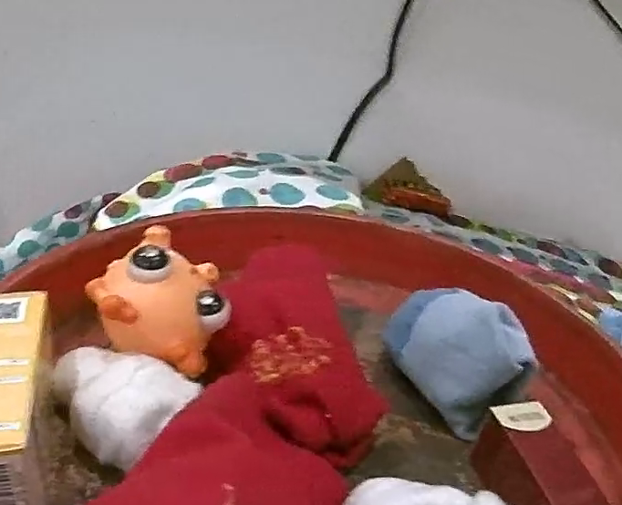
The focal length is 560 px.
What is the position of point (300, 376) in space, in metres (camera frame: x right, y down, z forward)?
(-0.004, 0.045, 0.203)

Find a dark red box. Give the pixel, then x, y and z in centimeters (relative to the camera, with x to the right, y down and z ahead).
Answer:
[544,465], at (9.2, 7.2, 18.9)

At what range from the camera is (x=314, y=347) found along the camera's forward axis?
0.688 feet

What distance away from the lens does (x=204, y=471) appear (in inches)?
5.24

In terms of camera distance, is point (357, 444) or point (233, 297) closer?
point (357, 444)

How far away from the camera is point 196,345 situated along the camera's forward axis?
21.3 cm

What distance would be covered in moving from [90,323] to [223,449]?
0.15 metres

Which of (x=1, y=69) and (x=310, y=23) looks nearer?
(x=310, y=23)

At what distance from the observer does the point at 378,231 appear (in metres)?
0.34

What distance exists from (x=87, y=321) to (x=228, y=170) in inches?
7.12

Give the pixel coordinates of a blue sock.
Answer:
[460,350]

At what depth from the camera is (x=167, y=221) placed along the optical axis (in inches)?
12.10

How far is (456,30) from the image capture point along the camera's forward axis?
428mm

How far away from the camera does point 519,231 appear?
1.592 feet

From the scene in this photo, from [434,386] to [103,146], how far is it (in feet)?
1.36

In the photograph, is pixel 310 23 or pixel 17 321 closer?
pixel 17 321

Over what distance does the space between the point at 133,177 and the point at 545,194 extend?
38.3 centimetres

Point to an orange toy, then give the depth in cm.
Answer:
[159, 305], 20.6 cm

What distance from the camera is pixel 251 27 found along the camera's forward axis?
1.496 feet

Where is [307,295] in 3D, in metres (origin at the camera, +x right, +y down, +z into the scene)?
(-0.001, 0.018, 0.233)
